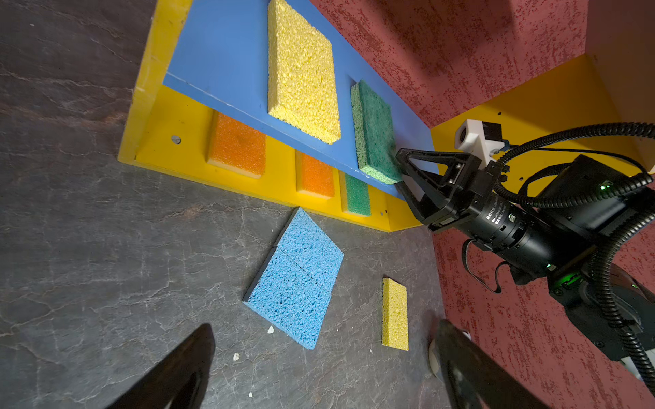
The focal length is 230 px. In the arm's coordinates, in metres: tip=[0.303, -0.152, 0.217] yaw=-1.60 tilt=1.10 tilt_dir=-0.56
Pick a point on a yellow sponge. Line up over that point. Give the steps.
Yellow sponge: pixel (303, 104)
Where the gripper would land: (174, 322)
Offset right in the picture ≈ 0.022 m
Offset up in the picture ≈ 0.167 m
Picture right, in the arm's axes = (cos(yaw), sin(yaw)) = (cos(-1.60), sin(-1.60)) = (-0.029, -1.000)
Picture up, in the arm's axes = (-sin(yaw), cos(yaw)) = (1.000, -0.029)
Move = offset right · picture right + offset up · picture up = 0.022 · (-0.029, -1.000) + 0.167 · (1.000, -0.029) = (0.166, -0.027) m
Target = tip + move = (0.303, -0.152) + (0.166, -0.027) = (0.469, -0.179) m
Length of the move = √(0.166² + (-0.027)²) = 0.168 m
Lined up already (within 0.02 m)? 0.168 ≥ 0.02, so no
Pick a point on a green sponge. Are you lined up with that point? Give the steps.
Green sponge: pixel (372, 111)
Where the gripper would land: (174, 322)
Offset right in the picture ≈ 0.128 m
Offset up in the picture ≈ 0.226 m
Picture right, in the arm's axes = (cos(yaw), sin(yaw)) = (cos(-1.60), sin(-1.60)) = (-0.029, -1.000)
Picture up, in the arm's axes = (-sin(yaw), cos(yaw)) = (1.000, -0.029)
Move = offset right · picture right + offset up · picture up = 0.128 · (-0.029, -1.000) + 0.226 · (1.000, -0.029) = (0.222, -0.135) m
Target = tip + move = (0.303, -0.152) + (0.222, -0.135) = (0.525, -0.287) m
Length of the move = √(0.222² + (-0.135)²) = 0.260 m
Lined up (within 0.02 m)? 0.260 ≥ 0.02, so no
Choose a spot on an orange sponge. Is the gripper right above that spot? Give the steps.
Orange sponge: pixel (237, 145)
Where the gripper would land: (174, 322)
Offset right in the picture ≈ 0.019 m
Offset up in the picture ≈ 0.190 m
Picture right, in the arm's axes = (cos(yaw), sin(yaw)) = (cos(-1.60), sin(-1.60)) = (-0.029, -1.000)
Picture up, in the arm's axes = (-sin(yaw), cos(yaw)) = (1.000, -0.029)
Move = offset right · picture right + offset up · picture up = 0.019 · (-0.029, -1.000) + 0.190 · (1.000, -0.029) = (0.189, -0.025) m
Target = tip + move = (0.303, -0.152) + (0.189, -0.025) = (0.492, -0.177) m
Length of the move = √(0.189² + (-0.025)²) = 0.191 m
Lined up (within 0.02 m)? 0.191 ≥ 0.02, so no
